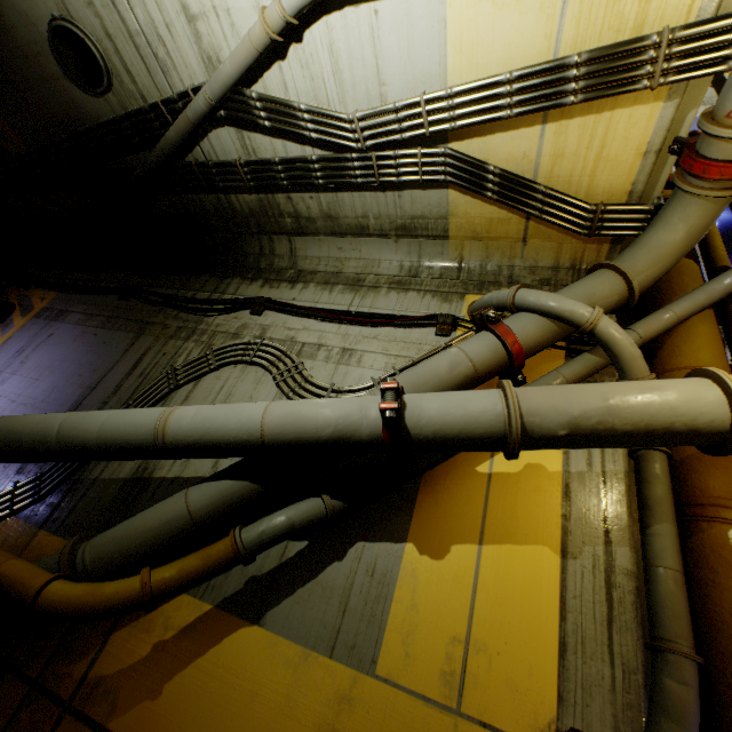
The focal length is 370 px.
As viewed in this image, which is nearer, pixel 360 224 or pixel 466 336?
pixel 466 336

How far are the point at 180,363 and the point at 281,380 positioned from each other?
187 centimetres

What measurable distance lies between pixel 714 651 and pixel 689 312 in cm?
316

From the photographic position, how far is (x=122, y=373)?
566 cm

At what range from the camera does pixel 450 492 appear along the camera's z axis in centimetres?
367

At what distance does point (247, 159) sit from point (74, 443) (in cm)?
437

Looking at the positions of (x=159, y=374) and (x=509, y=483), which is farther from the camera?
(x=159, y=374)

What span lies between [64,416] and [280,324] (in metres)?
2.89

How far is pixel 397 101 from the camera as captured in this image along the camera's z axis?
165 inches

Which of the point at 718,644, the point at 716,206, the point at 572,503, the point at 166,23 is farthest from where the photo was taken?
the point at 166,23

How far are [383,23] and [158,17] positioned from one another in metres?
2.80

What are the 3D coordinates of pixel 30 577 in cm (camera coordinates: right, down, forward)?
(-259, 163, 282)

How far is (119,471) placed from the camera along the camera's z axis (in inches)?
179

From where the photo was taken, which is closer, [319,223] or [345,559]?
[345,559]

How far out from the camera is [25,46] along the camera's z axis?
5.18 m

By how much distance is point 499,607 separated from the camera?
3.03 m

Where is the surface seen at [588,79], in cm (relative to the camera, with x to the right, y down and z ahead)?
(214, -276, 352)

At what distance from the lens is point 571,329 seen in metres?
3.96

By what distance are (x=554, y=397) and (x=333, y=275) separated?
14.2ft

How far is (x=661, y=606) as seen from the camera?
8.74ft

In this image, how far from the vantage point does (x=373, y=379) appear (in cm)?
457

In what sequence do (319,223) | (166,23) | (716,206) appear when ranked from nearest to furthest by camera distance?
(716,206) → (166,23) → (319,223)

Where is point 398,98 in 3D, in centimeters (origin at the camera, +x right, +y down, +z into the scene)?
(38, -311, 426)
